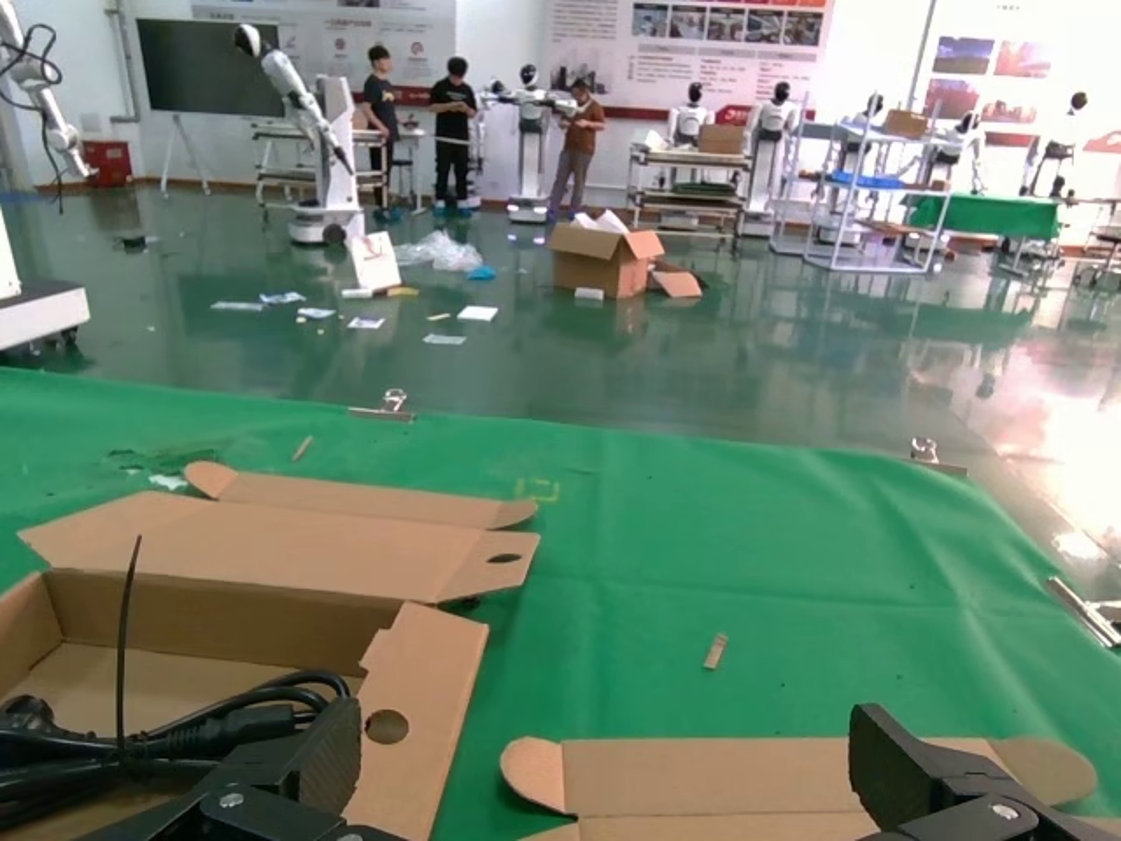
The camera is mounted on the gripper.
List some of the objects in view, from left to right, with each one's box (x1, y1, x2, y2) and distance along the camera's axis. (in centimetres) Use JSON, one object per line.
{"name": "open brown cardboard box", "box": [0, 463, 539, 841], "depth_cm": 39.6}
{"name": "black power cable", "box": [0, 536, 350, 830], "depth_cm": 30.8}
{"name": "red box", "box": [82, 140, 133, 187], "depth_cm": 597.2}
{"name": "blackboard", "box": [137, 19, 284, 117], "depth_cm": 578.9}
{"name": "silver metal clip", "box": [349, 389, 415, 422], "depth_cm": 79.3}
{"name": "clear plastic bag", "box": [394, 231, 483, 272], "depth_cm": 484.9}
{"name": "white paper sheet", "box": [457, 305, 499, 322], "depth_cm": 392.5}
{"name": "open brown cardboard box", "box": [501, 738, 1096, 841], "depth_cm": 34.0}
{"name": "open brown cardboard box", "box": [548, 224, 664, 298], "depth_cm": 428.4}
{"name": "open brown cardboard box", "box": [699, 124, 746, 156], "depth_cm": 534.8}

